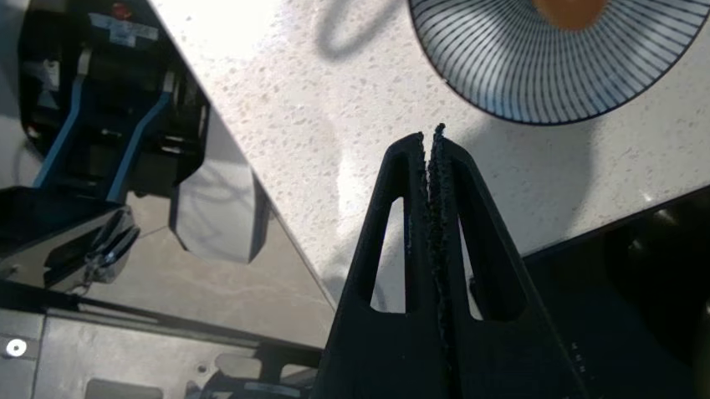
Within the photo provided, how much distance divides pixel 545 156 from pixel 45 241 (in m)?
0.532

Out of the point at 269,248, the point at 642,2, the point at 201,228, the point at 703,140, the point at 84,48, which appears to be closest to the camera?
the point at 642,2

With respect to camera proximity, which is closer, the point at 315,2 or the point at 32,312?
the point at 315,2

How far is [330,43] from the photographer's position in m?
0.344

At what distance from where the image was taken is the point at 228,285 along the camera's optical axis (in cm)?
158.3

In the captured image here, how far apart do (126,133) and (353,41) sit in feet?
2.507

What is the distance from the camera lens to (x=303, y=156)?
15.15 inches

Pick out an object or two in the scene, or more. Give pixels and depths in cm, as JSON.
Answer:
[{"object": "speckled white counter", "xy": [271, 21], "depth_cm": 33.7}, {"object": "striped plate", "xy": [498, 45], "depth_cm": 32.9}]

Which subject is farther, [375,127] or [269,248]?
[269,248]

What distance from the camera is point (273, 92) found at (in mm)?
360

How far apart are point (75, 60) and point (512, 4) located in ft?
3.028

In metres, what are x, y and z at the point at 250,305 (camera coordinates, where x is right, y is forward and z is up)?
(-0.306, 1.616, -0.311)

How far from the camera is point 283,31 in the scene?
34.0 centimetres

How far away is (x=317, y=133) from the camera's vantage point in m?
0.376

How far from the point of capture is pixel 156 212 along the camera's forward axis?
1451 millimetres

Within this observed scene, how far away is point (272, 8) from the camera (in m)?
0.333

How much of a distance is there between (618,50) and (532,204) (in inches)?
5.03

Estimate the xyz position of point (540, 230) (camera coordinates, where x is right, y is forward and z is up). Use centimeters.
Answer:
(14.5, 41.8, -2.4)
